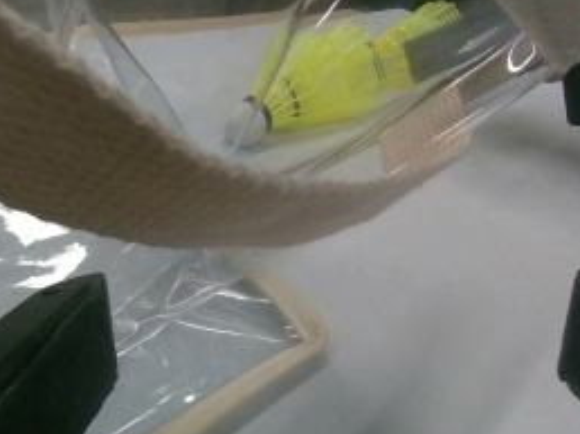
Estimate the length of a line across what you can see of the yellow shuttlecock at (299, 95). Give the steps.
Real size ≈ 4.6 cm
Endpoints: (288, 52), (307, 124)
Apparent size = √((307 − 288)² + (124 − 52)²) = 74 px
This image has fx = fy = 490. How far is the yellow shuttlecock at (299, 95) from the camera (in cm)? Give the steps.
Distance from the camera = focal length × real size / apparent size = 490 × 4.6 / 74 = 30.5 cm
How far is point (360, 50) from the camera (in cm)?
31.3
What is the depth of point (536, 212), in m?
0.299
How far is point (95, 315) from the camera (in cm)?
8.1
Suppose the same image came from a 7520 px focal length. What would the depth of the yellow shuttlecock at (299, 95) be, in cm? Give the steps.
Distance from the camera = focal length × real size / apparent size = 7520 × 4.6 / 74 = 467.5 cm
